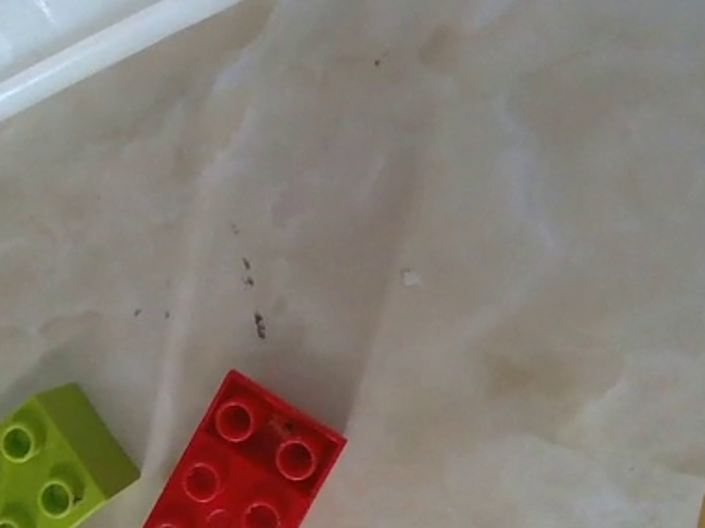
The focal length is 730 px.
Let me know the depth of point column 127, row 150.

Somewhere near 19.3 centimeters.

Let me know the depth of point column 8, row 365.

Somewhere near 19.9 centimeters.

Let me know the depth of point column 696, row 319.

Somewhere near 17.3 centimeters.

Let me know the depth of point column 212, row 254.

Somewhere near 19.0 centimeters.

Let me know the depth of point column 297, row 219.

Somewhere near 18.7 centimeters.

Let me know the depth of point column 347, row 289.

Somewhere near 18.5 centimeters.

